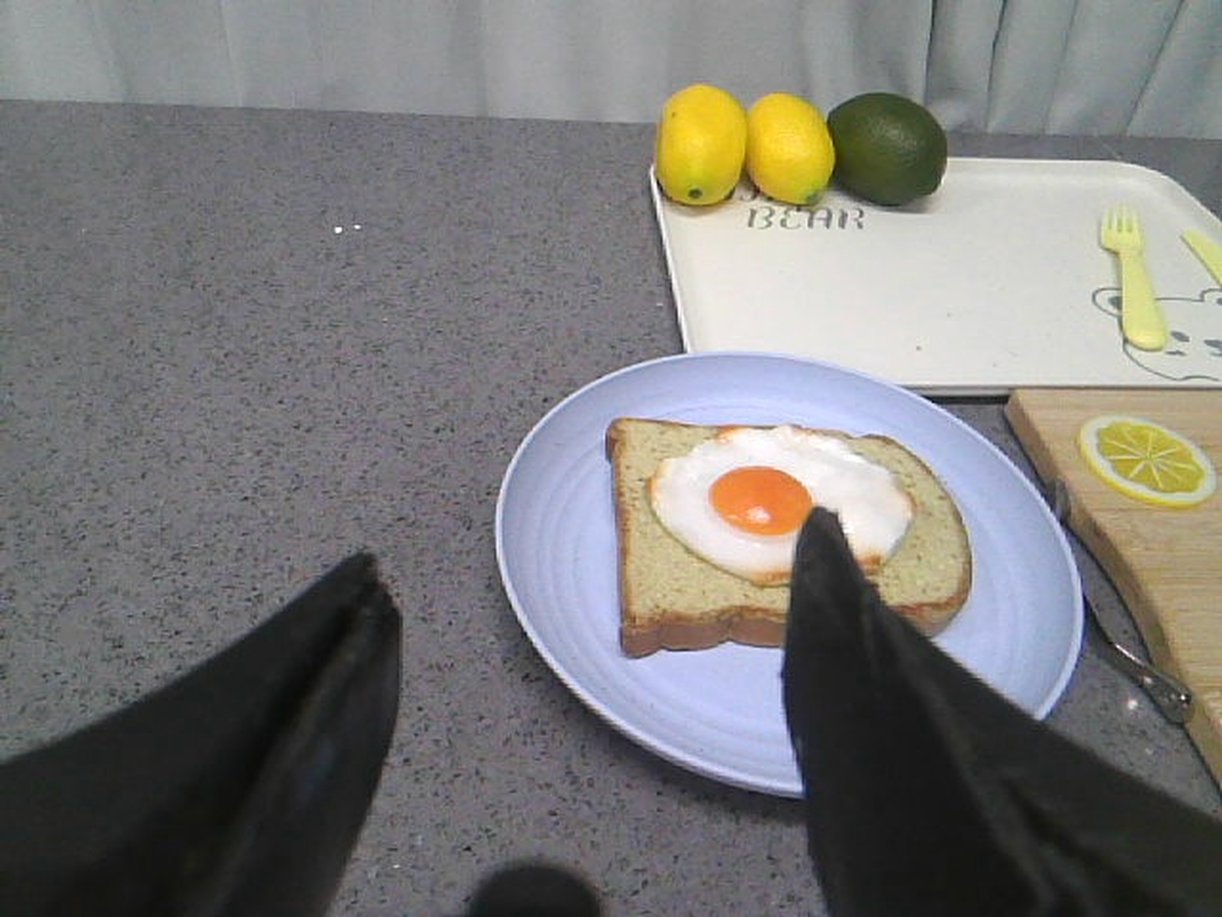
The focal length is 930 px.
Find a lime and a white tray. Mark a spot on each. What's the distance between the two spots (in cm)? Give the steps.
Lime: at (886, 148), depth ≈ 61.0 cm
White tray: at (919, 287), depth ≈ 56.9 cm
Offset across the image ≈ 9.6 cm
Depth offset = 61.0 - 56.9 = 4.1 cm
Total distance = sqrt(offset across the image^2 + depth offset^2) = sqrt(9.6^2 + 4.1^2) = 10.4 cm
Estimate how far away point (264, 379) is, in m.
0.47
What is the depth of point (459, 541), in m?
0.40
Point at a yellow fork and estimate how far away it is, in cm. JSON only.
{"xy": [1137, 279], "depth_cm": 56.9}
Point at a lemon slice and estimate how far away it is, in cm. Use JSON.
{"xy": [1144, 459], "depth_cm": 43.0}
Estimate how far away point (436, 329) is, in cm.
51.4
